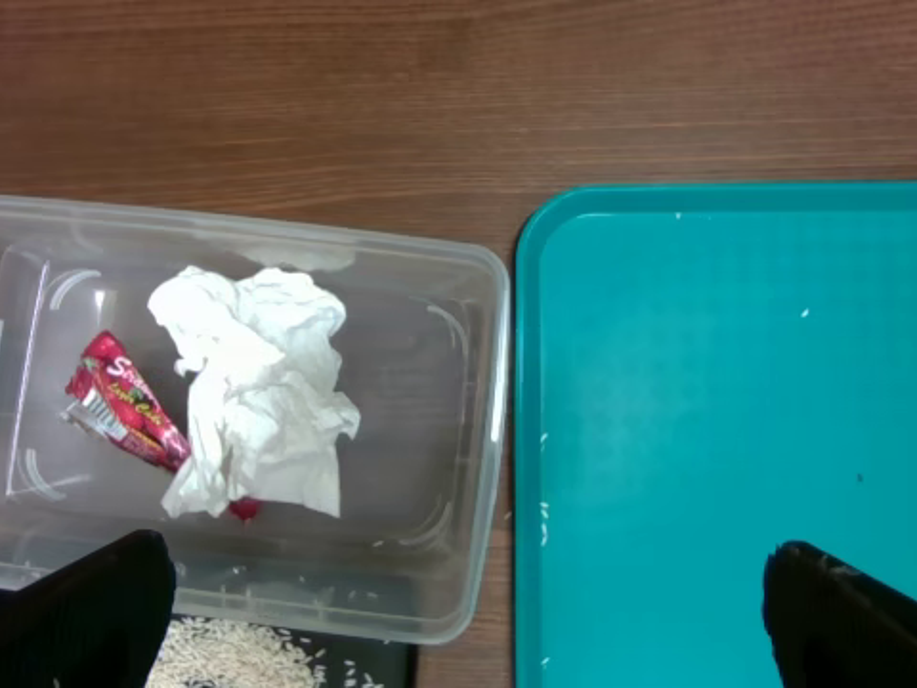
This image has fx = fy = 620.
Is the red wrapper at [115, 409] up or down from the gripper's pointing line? Shift down.
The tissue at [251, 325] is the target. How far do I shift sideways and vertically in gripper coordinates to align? The in-plane displacement from the gripper axis to the tissue at [251, 325] amounts to 12.5 cm to the left and 7.2 cm down.
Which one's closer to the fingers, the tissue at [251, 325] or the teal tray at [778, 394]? Should be the tissue.
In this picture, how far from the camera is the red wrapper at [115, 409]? Close to 35.3 cm.
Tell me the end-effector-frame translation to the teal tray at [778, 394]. It's 18.8 cm to the right, 12.2 cm down and 25.8 cm forward.
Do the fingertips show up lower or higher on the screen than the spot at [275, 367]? In the shot, the fingertips appear lower than the spot at [275, 367].
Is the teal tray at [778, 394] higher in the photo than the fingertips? Yes.
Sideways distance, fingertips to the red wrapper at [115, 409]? Estimate: 20.4 cm to the left.
